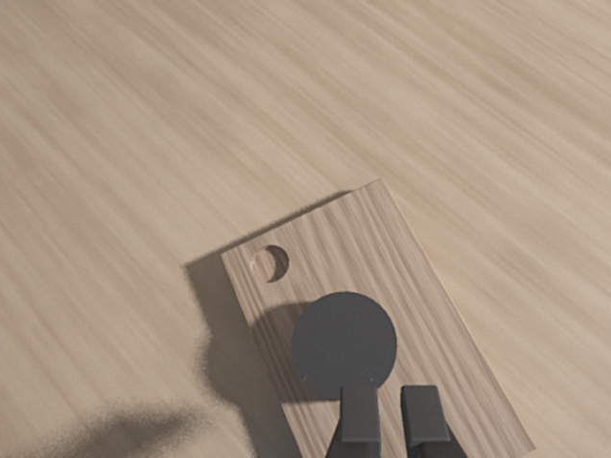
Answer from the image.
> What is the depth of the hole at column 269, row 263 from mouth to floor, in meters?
0.004
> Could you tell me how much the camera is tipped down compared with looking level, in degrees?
68
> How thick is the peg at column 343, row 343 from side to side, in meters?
0.036
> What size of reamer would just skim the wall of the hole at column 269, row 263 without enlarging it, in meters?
0.015
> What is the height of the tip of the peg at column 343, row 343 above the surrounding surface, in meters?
0.013
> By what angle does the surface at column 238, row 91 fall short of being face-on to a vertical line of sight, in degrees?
0
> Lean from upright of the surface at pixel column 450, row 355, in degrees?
90
